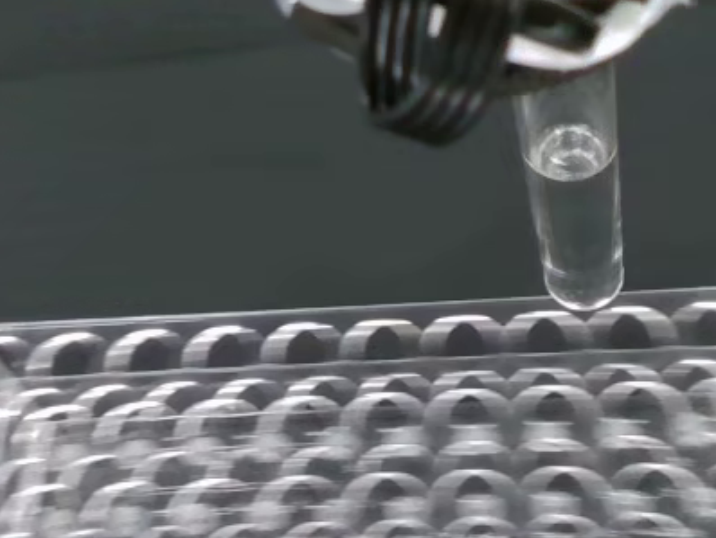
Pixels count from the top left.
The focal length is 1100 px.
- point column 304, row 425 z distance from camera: 15.2 inches
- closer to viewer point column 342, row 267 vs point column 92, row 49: Point column 342, row 267
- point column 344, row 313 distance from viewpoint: 16.2 inches
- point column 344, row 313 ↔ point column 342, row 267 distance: 0.9 inches
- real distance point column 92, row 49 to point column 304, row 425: 8.8 inches
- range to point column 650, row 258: 16.1 inches
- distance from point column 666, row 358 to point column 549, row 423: 1.9 inches
